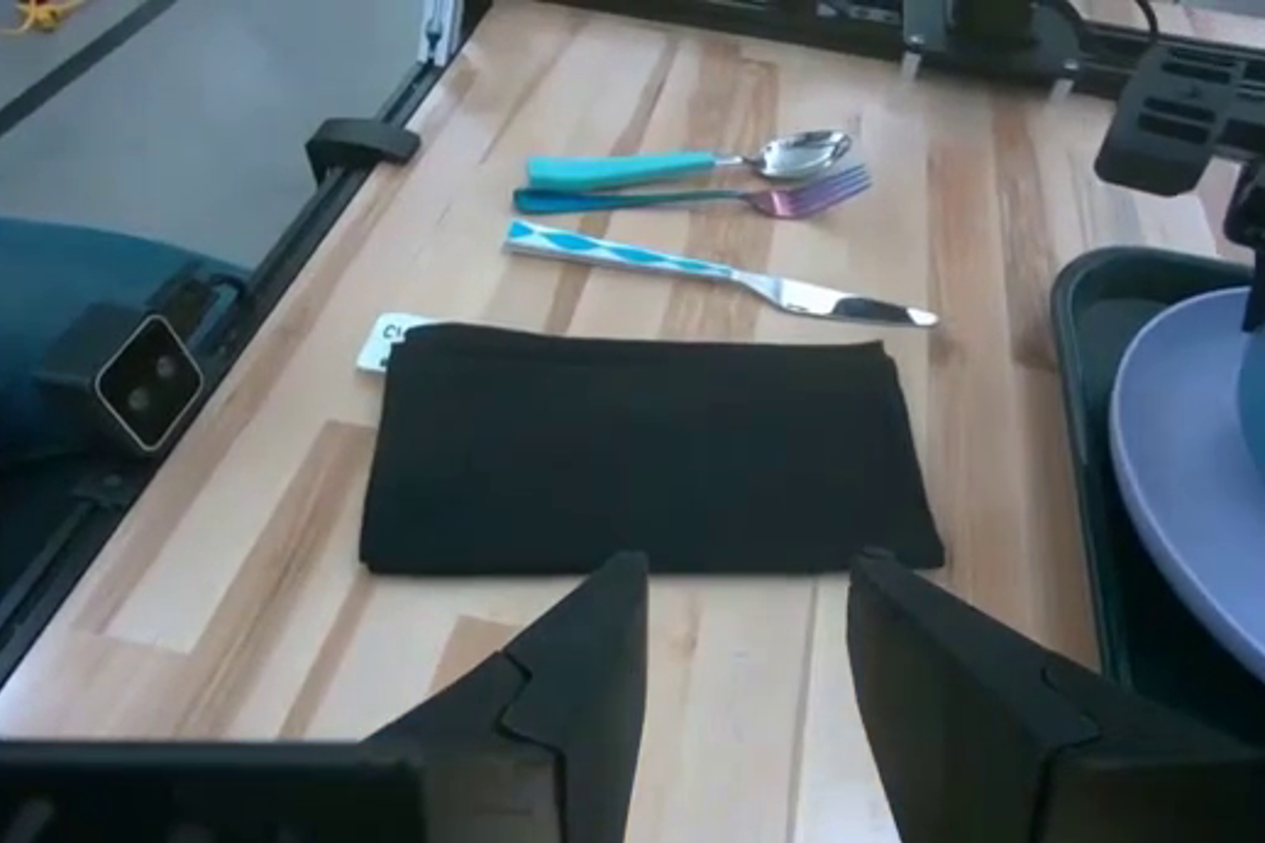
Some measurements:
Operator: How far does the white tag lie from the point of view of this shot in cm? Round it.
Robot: 38 cm
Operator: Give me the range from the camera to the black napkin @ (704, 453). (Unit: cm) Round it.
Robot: 35 cm
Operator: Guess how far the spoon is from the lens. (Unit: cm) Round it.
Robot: 47 cm
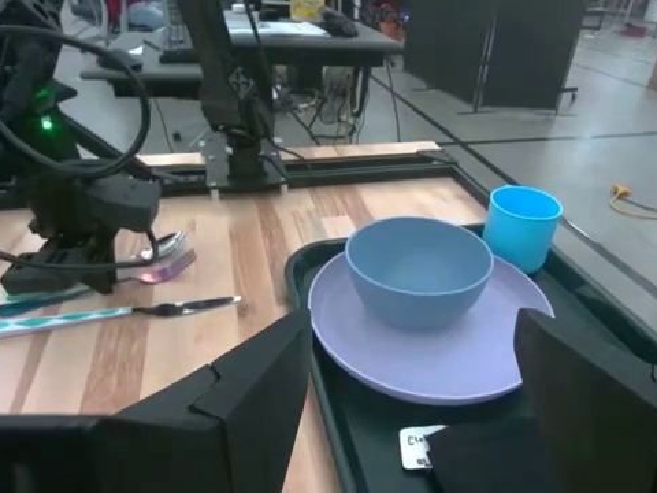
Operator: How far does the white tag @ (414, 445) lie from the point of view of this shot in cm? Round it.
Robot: 35 cm
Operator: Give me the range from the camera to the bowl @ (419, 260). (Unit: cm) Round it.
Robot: 51 cm
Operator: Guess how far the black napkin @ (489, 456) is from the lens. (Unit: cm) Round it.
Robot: 34 cm
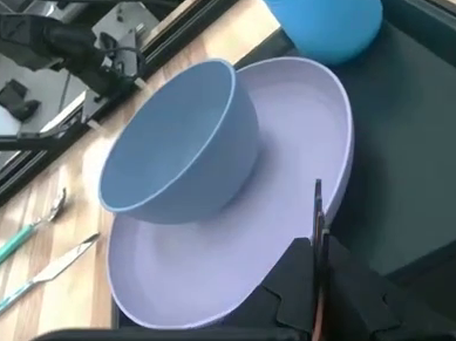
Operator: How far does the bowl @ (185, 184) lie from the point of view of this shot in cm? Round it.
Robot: 25 cm
